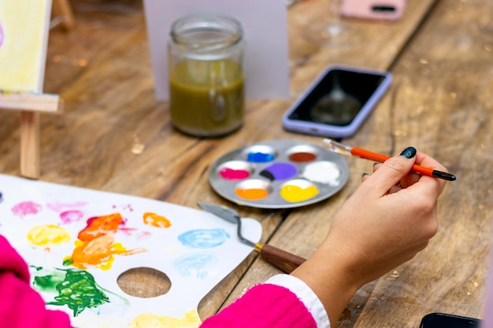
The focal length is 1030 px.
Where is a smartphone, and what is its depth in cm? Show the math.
Pixel: (337, 101)
Endpoints: (284, 128), (391, 74)
Size in pixels = √((391 - 284)² + (128 - 74)²) = 120 px
Physical size ≈ 13.7 cm
Distance from the camera = focal length · physical size / size in pixels = 1030 · 13.7 / 120 = 117.6 cm
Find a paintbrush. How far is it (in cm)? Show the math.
Pixel: (382, 159)
Endpoints: (324, 143), (454, 178)
Size in pixels = √((454 - 324)² + (178 - 143)²) = 135 px
Physical size ≈ 12.3 cm
Distance from the camera = focal length · physical size / size in pixels = 1030 · 12.3 / 135 = 93.8 cm
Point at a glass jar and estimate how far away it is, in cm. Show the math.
Pixel: (205, 75)
Endpoints: (204, 15), (207, 136)
Size in pixels = √((207 - 204)² + (136 - 15)²) = 121 px
Physical size ≈ 13.1 cm
Distance from the camera = focal length · physical size / size in pixels = 1030 · 13.1 / 121 = 111.5 cm
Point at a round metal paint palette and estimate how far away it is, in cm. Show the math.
Pixel: (278, 175)
Endpoints: (209, 178), (347, 171)
Size in pixels = √((347 - 209)² + (178 - 171)²) = 138 px
Physical size ≈ 14.0 cm
Distance from the camera = focal length · physical size / size in pixels = 1030 · 14.0 / 138 = 104.5 cm
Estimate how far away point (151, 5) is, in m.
1.157
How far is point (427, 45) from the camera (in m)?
1.334
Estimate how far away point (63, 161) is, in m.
1.092
